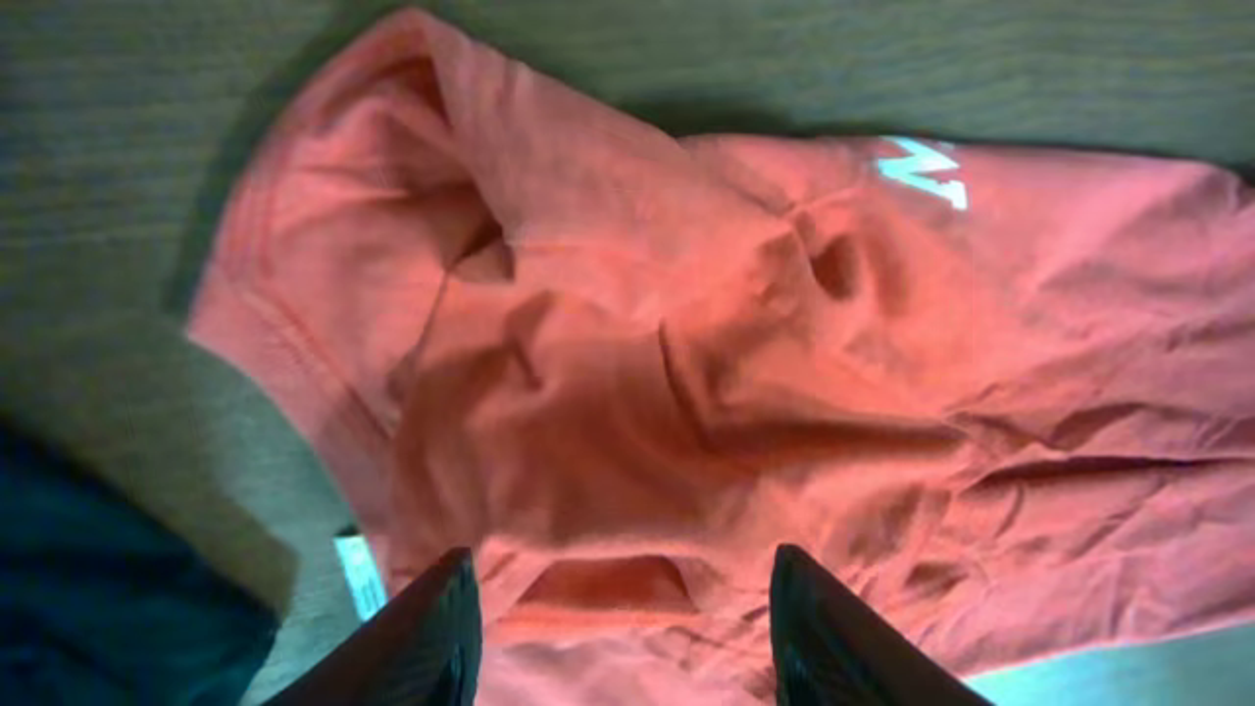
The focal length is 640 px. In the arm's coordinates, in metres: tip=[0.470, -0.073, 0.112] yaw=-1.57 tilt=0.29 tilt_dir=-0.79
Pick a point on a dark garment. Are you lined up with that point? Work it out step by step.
Dark garment: pixel (128, 626)
Spot straight below the gripper: (555, 382)
Gap right in the picture ≈ -0.121 m
Gap up in the picture ≈ -0.062 m
Picture right, in the arm's axes = (cos(yaw), sin(yaw)) = (cos(-1.57), sin(-1.57)) = (0.001, -1.000)
Picture up, in the arm's axes = (-sin(yaw), cos(yaw)) = (1.000, 0.001)
Move = gap right × picture right + gap up × picture up = -0.121 × (0.001, -1.000) + (-0.062) × (1.000, 0.001) = (-0.062, 0.121) m
New position = tip + move = (0.470, -0.073) + (-0.062, 0.121) = (0.408, 0.048) m
Length of the move = √((-0.062)² + 0.121²) = 0.136 m
Lined up (within 0.02 m)? 0.136 ≥ 0.02, so no
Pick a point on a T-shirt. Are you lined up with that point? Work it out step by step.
T-shirt: pixel (638, 352)
Spot straight below the gripper: (555, 382)
Gap right in the picture ≈ 0.026 m
Gap up in the picture ≈ 0.007 m
Picture right, in the arm's axes = (cos(yaw), sin(yaw)) = (cos(-1.57), sin(-1.57)) = (0.001, -1.000)
Picture up, in the arm's axes = (-sin(yaw), cos(yaw)) = (1.000, 0.001)
Move = gap right × picture right + gap up × picture up = 0.026 × (0.001, -1.000) + 0.007 × (1.000, 0.001) = (0.007, -0.026) m
New position = tip + move = (0.470, -0.073) + (0.007, -0.026) = (0.477, -0.099) m
Length of the move = √(0.007² + (-0.026)²) = 0.027 m
Lined up (within 0.02 m)? 0.027 ≥ 0.02, so no
